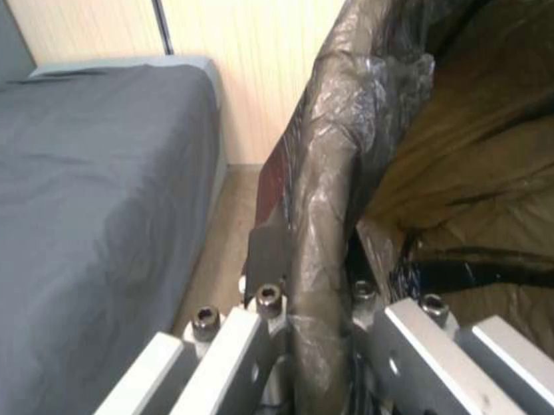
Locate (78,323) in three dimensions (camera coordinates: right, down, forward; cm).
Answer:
(-24.1, 10.6, 38.8)

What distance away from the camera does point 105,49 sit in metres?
0.88

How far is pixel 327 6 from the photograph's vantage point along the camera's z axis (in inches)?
29.28

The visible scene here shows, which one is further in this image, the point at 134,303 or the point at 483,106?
the point at 134,303

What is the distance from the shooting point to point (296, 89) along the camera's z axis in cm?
86.7

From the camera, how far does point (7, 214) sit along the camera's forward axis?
1.592 feet

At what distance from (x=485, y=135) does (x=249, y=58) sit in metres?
0.71

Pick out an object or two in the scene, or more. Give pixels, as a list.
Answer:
- dark brown bag (336, 163)

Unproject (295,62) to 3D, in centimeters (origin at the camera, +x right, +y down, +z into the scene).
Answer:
(4.6, -27.4, 82.8)

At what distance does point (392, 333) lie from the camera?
0.09 m

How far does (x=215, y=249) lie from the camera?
0.83 meters

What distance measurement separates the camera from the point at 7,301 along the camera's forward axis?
38.0 cm

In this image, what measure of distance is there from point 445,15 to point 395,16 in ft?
0.12

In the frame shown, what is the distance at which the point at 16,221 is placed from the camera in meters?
0.47

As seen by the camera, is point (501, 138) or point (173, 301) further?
point (173, 301)

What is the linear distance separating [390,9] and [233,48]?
30.17 inches

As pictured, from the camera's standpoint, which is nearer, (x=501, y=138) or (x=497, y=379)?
(x=497, y=379)

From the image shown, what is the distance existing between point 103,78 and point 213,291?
0.48 metres
